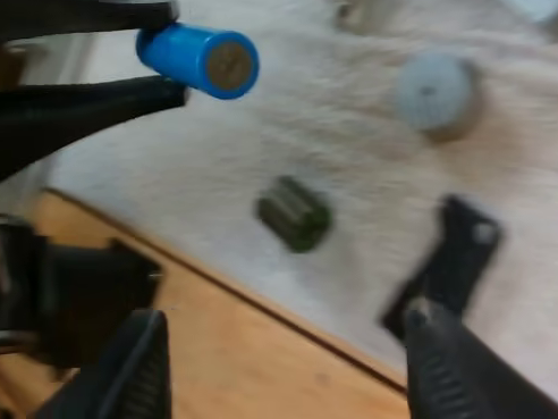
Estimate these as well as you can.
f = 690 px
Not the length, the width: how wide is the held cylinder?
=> 0.7 inches wide.
